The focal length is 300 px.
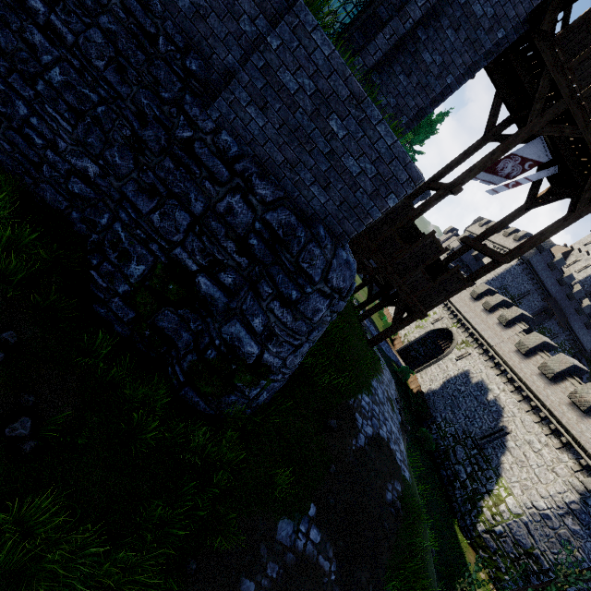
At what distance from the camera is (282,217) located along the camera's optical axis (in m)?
5.66

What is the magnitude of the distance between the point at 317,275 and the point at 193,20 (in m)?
4.72

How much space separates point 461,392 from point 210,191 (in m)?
27.5

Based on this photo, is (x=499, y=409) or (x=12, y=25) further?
(x=499, y=409)

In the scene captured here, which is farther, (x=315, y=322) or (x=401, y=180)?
(x=315, y=322)

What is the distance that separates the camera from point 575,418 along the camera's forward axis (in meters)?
18.0

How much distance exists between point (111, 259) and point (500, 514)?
2394 centimetres

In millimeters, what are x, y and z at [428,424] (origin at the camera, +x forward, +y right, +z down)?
(25359, 11451, 11055)

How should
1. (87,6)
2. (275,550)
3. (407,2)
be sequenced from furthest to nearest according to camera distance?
(407,2) > (275,550) > (87,6)

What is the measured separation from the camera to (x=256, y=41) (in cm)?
489

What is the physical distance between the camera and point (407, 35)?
322 inches

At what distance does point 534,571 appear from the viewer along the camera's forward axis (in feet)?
53.0

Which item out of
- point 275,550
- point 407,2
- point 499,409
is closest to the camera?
point 275,550

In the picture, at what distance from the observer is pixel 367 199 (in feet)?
18.3

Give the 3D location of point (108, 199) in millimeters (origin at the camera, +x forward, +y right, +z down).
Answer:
(5652, -3577, -1846)

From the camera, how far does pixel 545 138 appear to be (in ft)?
39.4

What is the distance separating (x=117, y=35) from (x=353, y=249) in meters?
12.3

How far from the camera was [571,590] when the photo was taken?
53.1ft

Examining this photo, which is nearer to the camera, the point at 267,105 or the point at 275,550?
the point at 267,105

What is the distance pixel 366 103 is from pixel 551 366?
24.6 meters

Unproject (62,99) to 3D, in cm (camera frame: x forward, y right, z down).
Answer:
(520, -410, -345)

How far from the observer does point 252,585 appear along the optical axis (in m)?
5.19

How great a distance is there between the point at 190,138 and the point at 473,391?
91.6 feet
